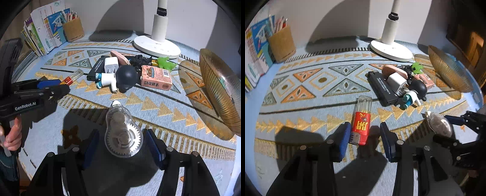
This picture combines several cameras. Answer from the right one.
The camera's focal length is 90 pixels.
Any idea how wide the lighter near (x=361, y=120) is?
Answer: About 2 centimetres
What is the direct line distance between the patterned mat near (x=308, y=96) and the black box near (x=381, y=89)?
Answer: About 13 centimetres
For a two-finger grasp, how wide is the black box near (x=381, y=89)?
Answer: About 3 centimetres
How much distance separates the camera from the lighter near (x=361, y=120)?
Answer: About 12 centimetres
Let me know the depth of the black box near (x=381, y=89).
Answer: About 16 centimetres
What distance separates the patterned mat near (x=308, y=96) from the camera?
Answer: About 15 centimetres
